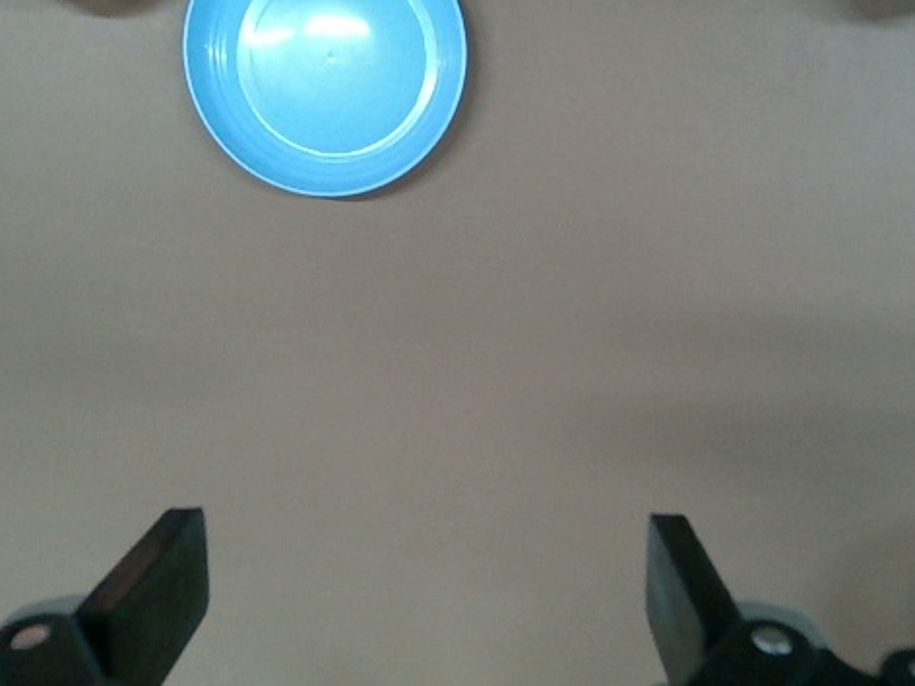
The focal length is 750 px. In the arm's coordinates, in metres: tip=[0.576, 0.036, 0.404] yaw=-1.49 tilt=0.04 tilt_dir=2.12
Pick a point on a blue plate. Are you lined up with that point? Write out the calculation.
Blue plate: at (326, 31)
Spot straight below the gripper: (484, 266)
Error right in the picture ~ -0.111 m
Error up in the picture ~ 0.170 m
Picture right, in the arm's axes = (cos(yaw), sin(yaw)) = (cos(-1.49), sin(-1.49)) = (0.081, -0.997)
Picture up, in the arm's axes = (-sin(yaw), cos(yaw)) = (0.997, 0.081)
Move = error right * picture right + error up * picture up = -0.111 * (0.081, -0.997) + 0.170 * (0.997, 0.081) = (0.160, 0.124) m
Goal = tip + move = (0.576, 0.036) + (0.160, 0.124) = (0.736, 0.160) m
Length of the move = sqrt(0.160**2 + 0.124**2) = 0.202 m
Lined up (within 0.02 m)? 0.202 >= 0.02, so no
